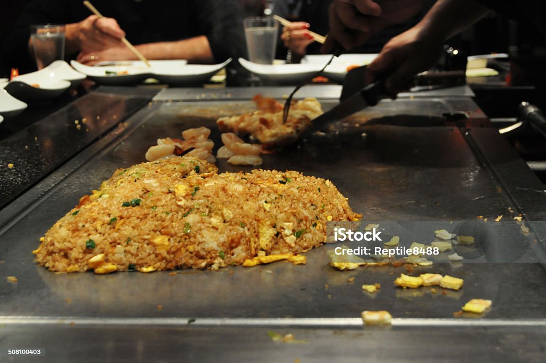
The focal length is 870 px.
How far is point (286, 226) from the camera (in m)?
0.912
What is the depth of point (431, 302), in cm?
81.9
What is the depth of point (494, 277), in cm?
85.2
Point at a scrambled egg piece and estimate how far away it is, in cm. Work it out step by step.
Location: (275, 259)
Edge pixels: (243, 262), (306, 257)
Apparent size = sqrt((306 - 243)^2 + (262 - 257)^2) = 63 px
Real size: about 6.5 cm
Distance from the camera = focal length * real size / apparent size = 870 * 6.5 / 63 = 89.8 cm
